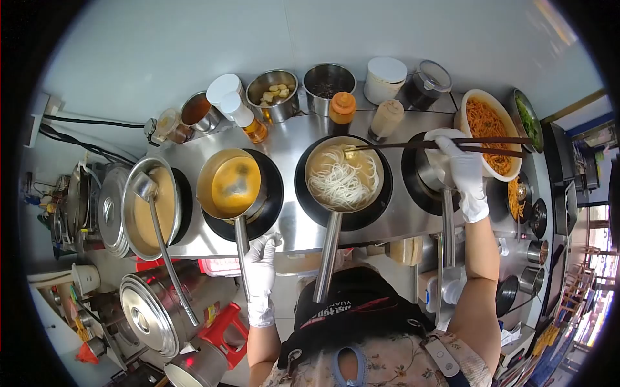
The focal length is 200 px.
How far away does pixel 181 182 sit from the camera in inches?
21.97

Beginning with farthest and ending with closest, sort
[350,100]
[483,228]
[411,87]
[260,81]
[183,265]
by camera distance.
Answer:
[183,265] > [411,87] > [260,81] > [350,100] > [483,228]

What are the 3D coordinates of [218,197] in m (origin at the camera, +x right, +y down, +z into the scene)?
(-0.327, -0.020, 0.560)

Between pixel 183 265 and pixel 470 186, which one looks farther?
pixel 183 265

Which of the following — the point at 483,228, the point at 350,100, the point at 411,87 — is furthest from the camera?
the point at 411,87

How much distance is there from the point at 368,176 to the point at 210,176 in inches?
18.93

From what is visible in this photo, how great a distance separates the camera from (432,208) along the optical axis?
60.9cm

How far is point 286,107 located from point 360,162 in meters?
0.28

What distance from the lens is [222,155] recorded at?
0.52 m

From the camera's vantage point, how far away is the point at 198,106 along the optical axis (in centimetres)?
53.8

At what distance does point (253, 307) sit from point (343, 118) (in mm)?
484

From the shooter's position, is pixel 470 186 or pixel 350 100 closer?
pixel 470 186

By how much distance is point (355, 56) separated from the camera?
0.54 meters

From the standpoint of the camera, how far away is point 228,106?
1.219 feet

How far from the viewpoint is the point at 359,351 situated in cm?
20.5

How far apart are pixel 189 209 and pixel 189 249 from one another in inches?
84.99

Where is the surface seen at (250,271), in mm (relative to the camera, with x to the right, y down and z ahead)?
(-133, 124, 333)

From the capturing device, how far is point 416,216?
1210mm

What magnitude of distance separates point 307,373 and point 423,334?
165mm

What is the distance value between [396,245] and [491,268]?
2.843 feet

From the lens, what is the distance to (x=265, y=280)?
33.5 cm

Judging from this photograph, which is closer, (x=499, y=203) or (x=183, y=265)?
(x=499, y=203)

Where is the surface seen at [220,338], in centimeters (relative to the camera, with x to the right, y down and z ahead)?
(-65.2, 86.5, 92.3)
